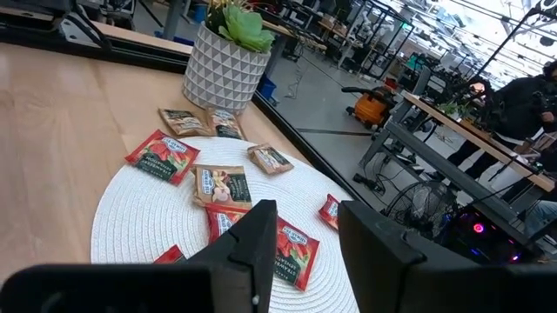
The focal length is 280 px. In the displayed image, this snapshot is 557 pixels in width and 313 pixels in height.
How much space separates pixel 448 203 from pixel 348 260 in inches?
81.54

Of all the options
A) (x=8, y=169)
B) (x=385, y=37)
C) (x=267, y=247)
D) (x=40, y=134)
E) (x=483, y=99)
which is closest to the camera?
(x=267, y=247)

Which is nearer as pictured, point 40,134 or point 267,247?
point 267,247

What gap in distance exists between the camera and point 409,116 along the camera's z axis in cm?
288.5

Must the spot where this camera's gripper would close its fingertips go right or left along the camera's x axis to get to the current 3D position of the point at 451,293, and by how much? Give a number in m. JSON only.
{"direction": "right", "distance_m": 0.018}

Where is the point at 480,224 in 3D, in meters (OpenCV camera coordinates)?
(1.406, 0.463, 1.942)

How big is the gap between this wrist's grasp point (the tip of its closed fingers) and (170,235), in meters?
0.20

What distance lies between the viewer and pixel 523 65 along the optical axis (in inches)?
128.12

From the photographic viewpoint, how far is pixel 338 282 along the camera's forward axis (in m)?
0.32

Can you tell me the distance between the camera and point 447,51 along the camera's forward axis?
4216 millimetres

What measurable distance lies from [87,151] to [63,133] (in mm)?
37

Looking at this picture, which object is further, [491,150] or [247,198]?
[491,150]

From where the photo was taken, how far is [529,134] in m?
2.24

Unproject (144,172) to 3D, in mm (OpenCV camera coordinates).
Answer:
(-151, 16, 314)

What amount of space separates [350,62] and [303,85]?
1489 mm

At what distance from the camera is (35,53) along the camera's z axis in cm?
40.3

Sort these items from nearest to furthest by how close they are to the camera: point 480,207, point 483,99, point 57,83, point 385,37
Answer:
point 57,83 → point 480,207 → point 483,99 → point 385,37

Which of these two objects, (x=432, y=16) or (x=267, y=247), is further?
(x=432, y=16)

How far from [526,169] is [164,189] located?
2616 mm

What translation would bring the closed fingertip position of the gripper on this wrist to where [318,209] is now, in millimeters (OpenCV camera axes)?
(47, 56, 304)

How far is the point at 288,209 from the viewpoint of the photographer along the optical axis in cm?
38.2

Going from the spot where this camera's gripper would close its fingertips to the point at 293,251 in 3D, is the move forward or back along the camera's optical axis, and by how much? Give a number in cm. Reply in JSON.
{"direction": "forward", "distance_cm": 20.4}

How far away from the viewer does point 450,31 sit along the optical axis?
4175 mm

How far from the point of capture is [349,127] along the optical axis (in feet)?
11.67

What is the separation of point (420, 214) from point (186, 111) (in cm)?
172.0

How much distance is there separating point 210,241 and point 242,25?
0.34 metres

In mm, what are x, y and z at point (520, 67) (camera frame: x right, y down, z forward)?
(2839, -1068, 3272)
